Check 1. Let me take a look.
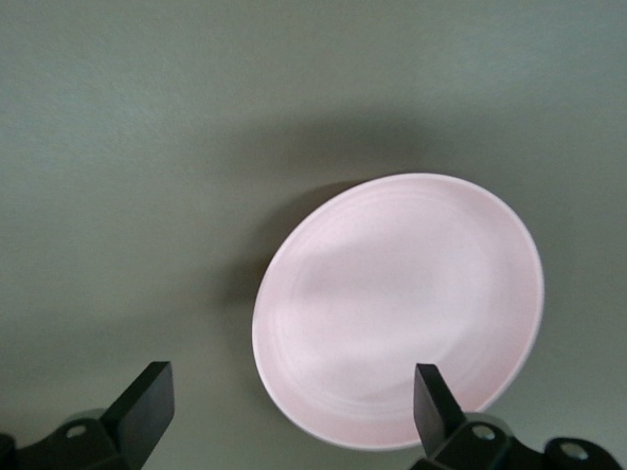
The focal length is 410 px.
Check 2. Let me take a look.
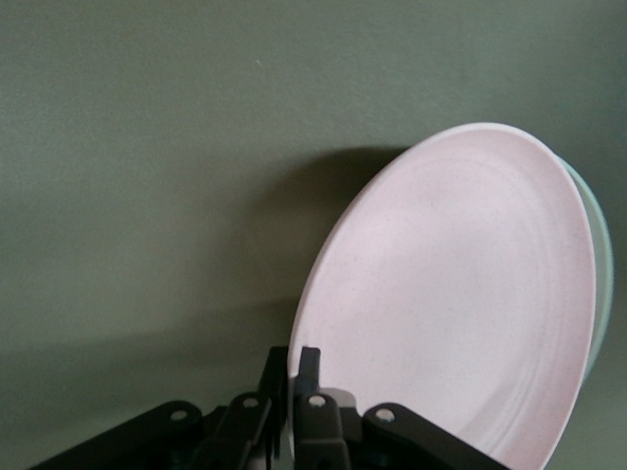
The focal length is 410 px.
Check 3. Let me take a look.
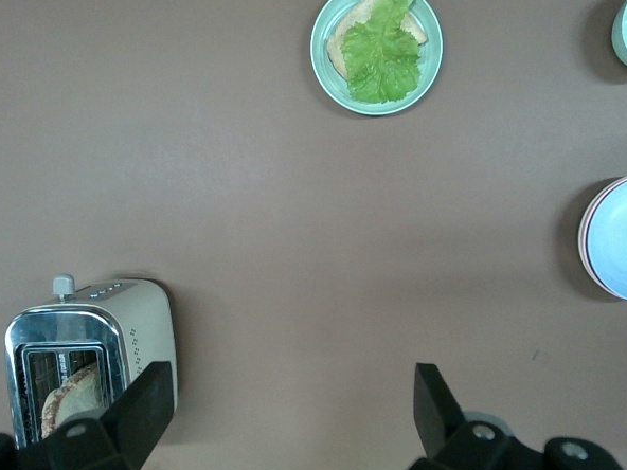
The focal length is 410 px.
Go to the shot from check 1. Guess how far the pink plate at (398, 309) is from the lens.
Approximately 11.8 inches

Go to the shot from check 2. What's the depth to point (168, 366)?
Approximately 7.7 inches

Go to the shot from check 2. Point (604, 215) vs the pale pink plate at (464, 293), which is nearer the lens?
The pale pink plate at (464, 293)

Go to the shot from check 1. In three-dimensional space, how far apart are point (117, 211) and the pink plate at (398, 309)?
Approximately 7.9 inches

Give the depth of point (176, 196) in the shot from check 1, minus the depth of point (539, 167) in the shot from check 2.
2.7 inches

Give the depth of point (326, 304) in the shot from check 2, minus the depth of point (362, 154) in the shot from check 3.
-18.8 inches

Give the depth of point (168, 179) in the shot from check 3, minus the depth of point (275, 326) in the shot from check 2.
17.9 inches

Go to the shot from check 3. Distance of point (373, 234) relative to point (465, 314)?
Approximately 8.1 inches

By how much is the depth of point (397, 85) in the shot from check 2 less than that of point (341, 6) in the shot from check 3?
16.3 inches

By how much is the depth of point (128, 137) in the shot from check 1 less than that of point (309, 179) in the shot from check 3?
16.2 inches

